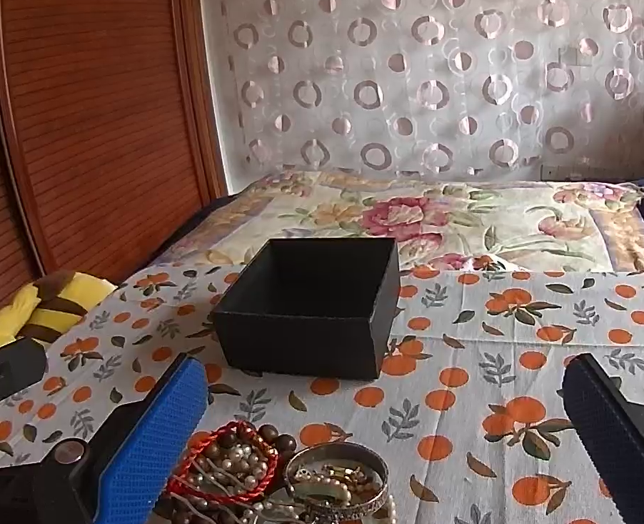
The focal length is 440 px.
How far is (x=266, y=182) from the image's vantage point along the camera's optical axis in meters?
1.60

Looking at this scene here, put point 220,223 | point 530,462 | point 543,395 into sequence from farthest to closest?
1. point 220,223
2. point 543,395
3. point 530,462

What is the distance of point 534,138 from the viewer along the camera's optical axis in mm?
1921

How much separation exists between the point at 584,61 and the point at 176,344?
2.10m

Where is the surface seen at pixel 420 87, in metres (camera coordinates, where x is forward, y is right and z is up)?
(1.990, 0.468, 0.851)

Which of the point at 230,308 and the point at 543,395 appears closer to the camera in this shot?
the point at 543,395

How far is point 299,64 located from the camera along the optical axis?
2.13 metres

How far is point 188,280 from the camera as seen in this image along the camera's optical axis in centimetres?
51.4

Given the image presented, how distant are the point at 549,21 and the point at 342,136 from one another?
1.21m

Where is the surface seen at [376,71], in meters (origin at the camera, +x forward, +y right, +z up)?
(2.020, 0.252, 0.940)

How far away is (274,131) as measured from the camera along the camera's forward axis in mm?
2342

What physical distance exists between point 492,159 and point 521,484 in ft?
6.79

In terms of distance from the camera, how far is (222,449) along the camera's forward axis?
0.26 meters

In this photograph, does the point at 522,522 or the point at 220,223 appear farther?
the point at 220,223

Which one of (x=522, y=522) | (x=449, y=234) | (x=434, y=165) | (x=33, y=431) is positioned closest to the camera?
(x=522, y=522)

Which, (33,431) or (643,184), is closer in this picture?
(33,431)

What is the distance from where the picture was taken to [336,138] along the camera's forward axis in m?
2.25

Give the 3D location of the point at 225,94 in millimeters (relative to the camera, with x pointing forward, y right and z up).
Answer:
(2321, -568, 931)

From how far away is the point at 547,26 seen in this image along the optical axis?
1636 millimetres

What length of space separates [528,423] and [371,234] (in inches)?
37.95

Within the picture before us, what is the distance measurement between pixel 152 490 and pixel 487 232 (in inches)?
44.19

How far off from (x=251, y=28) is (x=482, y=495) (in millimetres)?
2387

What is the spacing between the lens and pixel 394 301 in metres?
0.39
